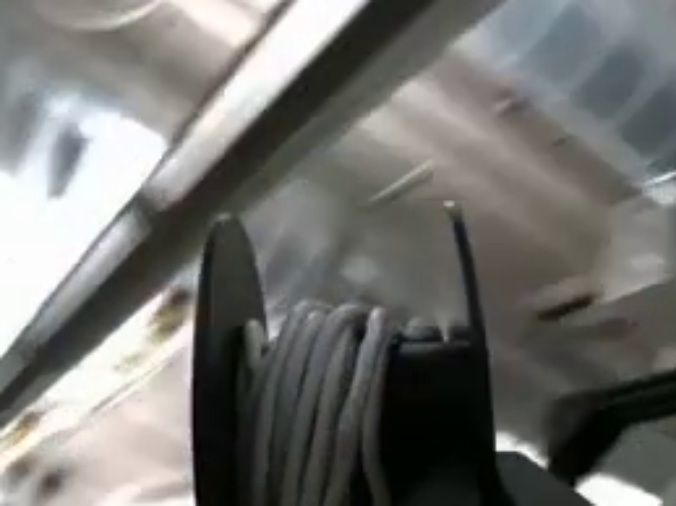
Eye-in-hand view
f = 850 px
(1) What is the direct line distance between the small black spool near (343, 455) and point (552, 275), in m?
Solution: 3.053
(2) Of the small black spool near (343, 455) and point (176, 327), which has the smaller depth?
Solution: small black spool near (343, 455)
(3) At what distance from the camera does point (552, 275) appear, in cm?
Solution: 305.9
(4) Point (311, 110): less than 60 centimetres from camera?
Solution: No
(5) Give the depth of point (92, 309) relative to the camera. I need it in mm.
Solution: 2434
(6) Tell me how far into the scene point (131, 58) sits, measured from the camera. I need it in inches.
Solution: 105.2
